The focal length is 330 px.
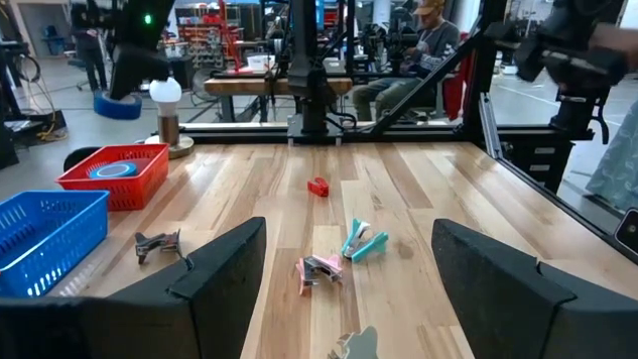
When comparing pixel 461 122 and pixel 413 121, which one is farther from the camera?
pixel 413 121

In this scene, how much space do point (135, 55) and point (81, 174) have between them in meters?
0.205

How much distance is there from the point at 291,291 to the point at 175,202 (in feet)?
0.889

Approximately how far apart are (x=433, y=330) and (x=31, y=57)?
4733 mm

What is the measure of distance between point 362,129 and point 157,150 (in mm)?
427

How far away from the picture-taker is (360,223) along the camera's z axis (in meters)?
0.402

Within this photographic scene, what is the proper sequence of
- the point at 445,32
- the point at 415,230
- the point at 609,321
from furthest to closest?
1. the point at 445,32
2. the point at 415,230
3. the point at 609,321

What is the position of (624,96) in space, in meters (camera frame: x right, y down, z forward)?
(3.040, -0.827, 3.202)

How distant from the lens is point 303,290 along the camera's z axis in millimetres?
331

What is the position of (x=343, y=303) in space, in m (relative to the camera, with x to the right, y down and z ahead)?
(0.024, 0.120, 0.315)

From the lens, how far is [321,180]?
538mm

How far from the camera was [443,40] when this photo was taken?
227.7 cm

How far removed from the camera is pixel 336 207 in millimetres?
485

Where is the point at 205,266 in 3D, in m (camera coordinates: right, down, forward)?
(-0.025, 0.019, 0.071)

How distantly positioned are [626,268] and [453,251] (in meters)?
0.404

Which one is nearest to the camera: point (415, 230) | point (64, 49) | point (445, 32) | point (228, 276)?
point (228, 276)

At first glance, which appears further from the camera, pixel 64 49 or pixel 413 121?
pixel 64 49

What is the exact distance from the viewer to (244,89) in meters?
1.584

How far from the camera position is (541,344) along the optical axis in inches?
2.41

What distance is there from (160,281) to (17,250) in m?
0.462

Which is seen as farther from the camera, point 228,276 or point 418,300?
point 418,300

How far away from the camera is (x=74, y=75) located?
15.377 ft

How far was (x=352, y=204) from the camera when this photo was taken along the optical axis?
0.494 m
